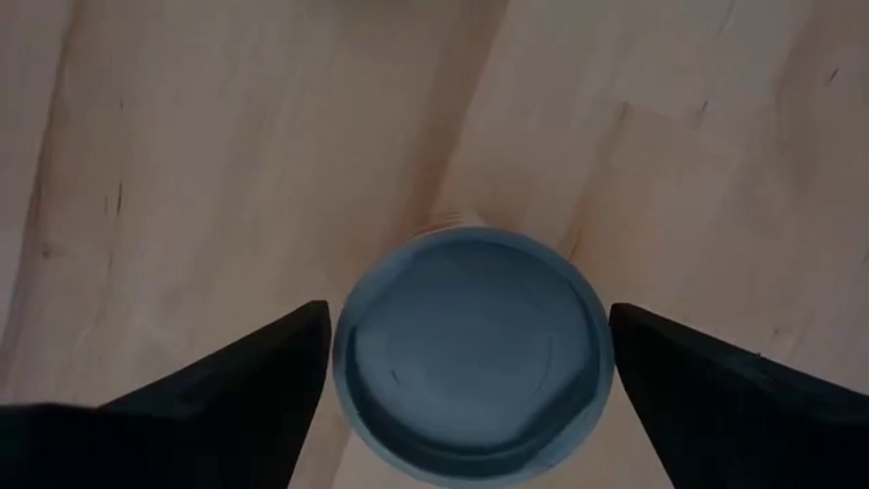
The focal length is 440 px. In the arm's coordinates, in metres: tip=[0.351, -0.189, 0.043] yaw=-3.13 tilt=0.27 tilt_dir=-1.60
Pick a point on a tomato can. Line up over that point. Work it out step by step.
Tomato can: at (469, 356)
Spot straight below the gripper: (477, 325)
Offset right in the picture ≈ -0.002 m
Offset up in the picture ≈ -0.008 m
Picture right, in the arm's axes = (cos(yaw), sin(yaw)) = (cos(-3.13), sin(-3.13)) = (-1.000, -0.012)
Picture up, in the arm's axes = (-sin(yaw), cos(yaw)) = (0.012, -1.000)
Move = offset right * picture right + offset up * picture up = -0.002 * (-1.000, -0.012) + (-0.008) * (0.012, -1.000) = (0.002, 0.008) m
Target = tip + move = (0.351, -0.189) + (0.002, 0.008) = (0.353, -0.181) m
Distance to move = sqrt(0.002^2 + 0.008^2) = 0.008 m
Lined up before the move (within 0.02 m)? 0.008 < 0.02, so yes
